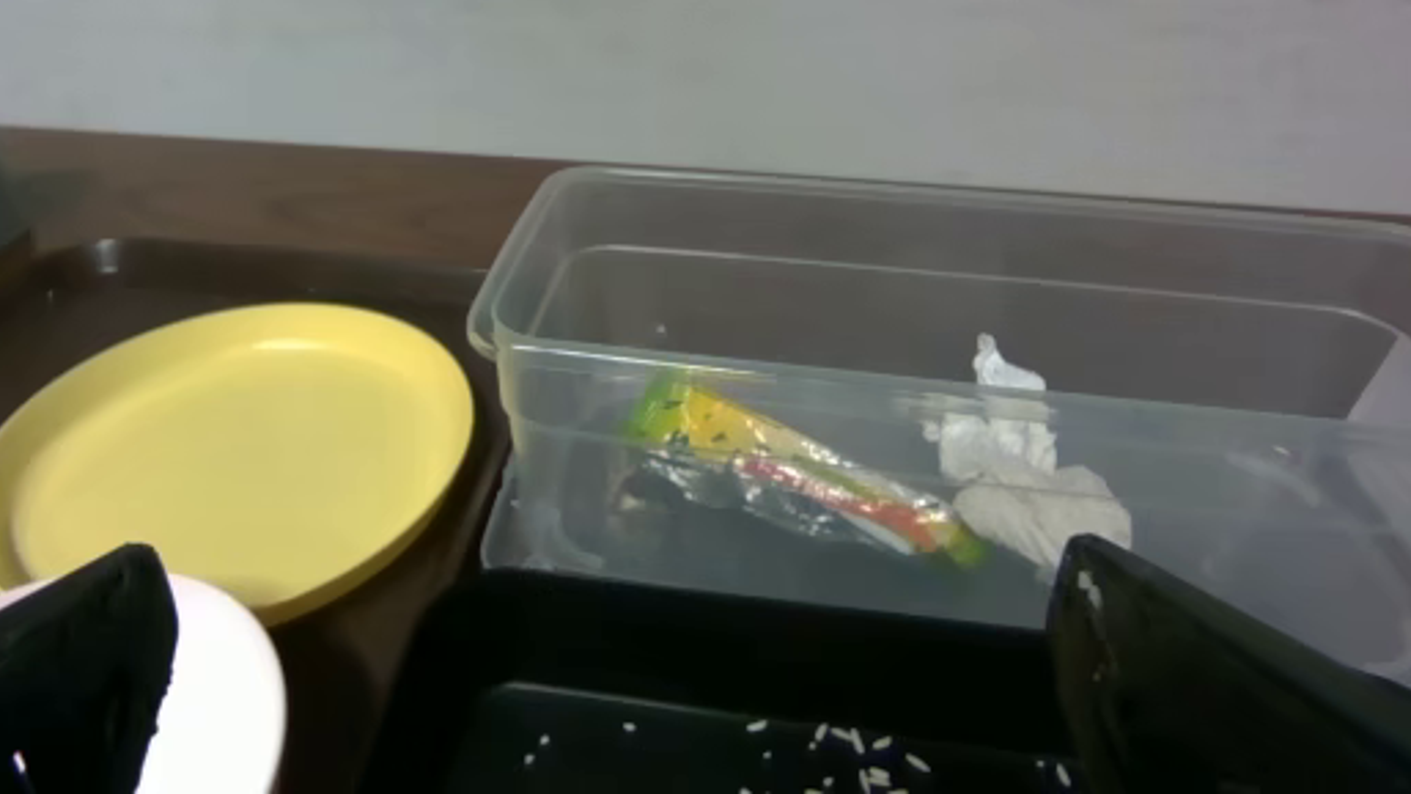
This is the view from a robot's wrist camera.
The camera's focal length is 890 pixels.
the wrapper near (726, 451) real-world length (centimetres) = 10.3
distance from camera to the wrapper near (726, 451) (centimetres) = 27.7
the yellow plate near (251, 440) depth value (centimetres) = 36.5
